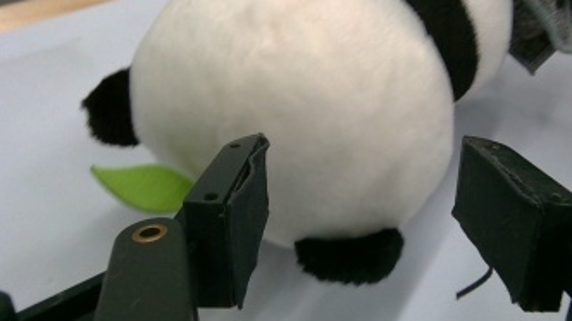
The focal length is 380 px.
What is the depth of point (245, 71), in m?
0.126
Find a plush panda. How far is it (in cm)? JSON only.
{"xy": [321, 45], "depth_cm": 12.7}
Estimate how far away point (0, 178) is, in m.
0.184
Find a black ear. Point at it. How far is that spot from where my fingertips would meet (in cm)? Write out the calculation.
Where the fingertips would meet: pixel (362, 168), depth ≈ 11.4 cm
Black ear: pixel (350, 259), depth ≈ 13.9 cm
Ahead = object depth − fingertip depth = 13.9 − 11.4 = 2.5 cm
Right of the fingertips ≈ -0.2 cm
Down from the fingertips ≈ 3.6 cm
Distance = √(ahead² + right² + down²) = √(2.5² + (-0.2)² + 3.6²) = 4.4 cm
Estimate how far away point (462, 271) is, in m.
0.192
